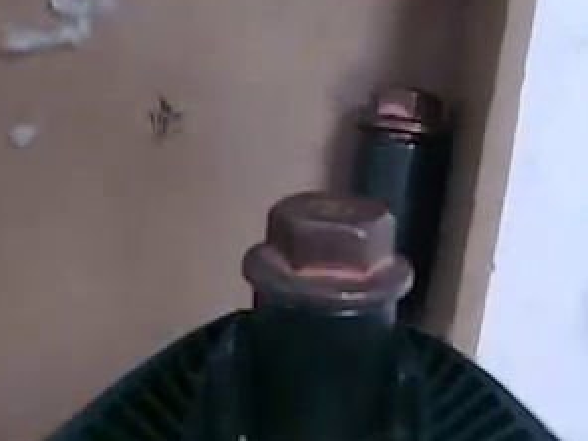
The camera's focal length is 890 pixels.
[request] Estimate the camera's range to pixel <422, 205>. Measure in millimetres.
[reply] Approx. 193 mm.
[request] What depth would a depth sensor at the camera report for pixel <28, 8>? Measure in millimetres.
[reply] Approx. 222 mm.
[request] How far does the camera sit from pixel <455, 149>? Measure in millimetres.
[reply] Approx. 193 mm.
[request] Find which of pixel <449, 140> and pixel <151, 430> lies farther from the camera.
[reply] Pixel <449, 140>.
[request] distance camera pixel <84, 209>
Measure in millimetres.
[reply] Approx. 220 mm.
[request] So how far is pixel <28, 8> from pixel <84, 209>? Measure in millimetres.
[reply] Approx. 51 mm.
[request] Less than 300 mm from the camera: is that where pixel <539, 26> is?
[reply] Yes.
